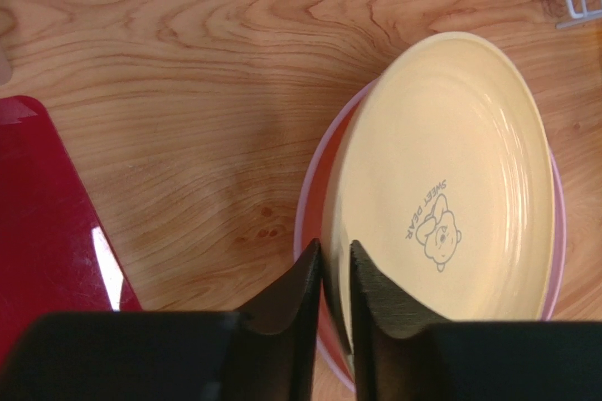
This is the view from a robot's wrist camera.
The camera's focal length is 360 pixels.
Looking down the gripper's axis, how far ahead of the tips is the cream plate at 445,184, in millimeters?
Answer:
55
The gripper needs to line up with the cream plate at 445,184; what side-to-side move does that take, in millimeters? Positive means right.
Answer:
+60
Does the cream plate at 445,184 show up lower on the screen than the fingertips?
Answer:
no
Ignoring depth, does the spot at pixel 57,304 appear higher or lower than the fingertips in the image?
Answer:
lower
